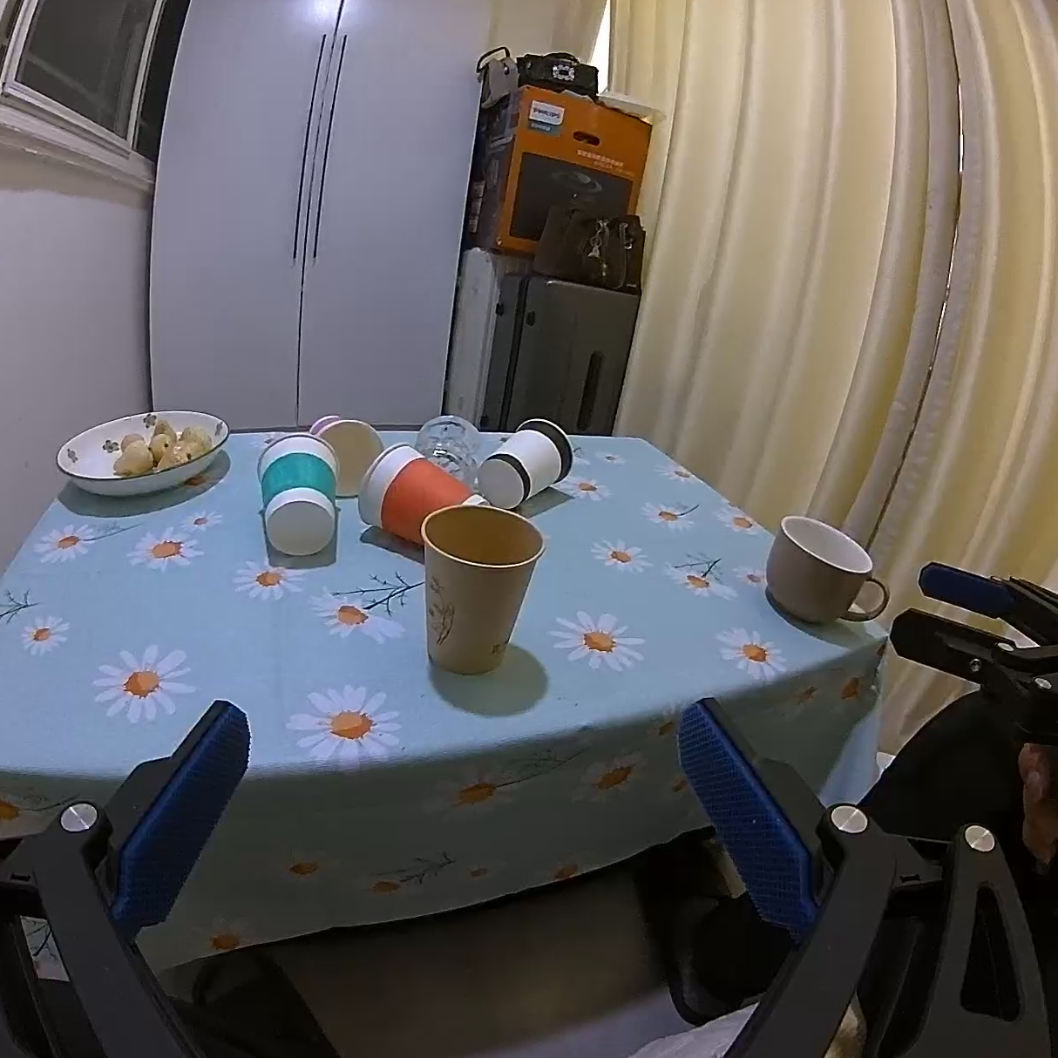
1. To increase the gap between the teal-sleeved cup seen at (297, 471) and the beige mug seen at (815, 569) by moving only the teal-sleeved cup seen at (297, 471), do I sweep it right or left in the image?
Left.
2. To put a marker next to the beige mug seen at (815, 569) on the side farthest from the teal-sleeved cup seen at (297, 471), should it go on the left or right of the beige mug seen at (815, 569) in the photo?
Right.
